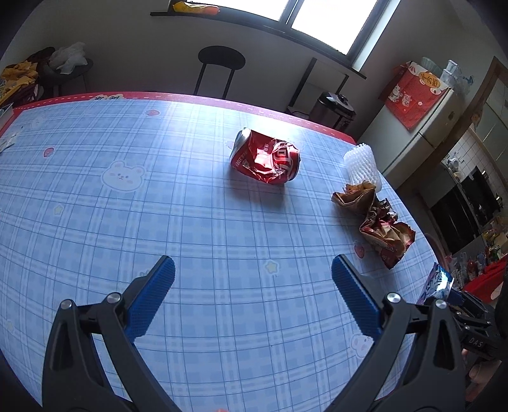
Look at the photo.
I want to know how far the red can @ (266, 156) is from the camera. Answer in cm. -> 29.2 cm
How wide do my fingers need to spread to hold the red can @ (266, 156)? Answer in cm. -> 9.7 cm
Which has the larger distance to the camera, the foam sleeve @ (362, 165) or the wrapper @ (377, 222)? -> the foam sleeve
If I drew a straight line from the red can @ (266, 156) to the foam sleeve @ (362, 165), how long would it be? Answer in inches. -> 8.3 in
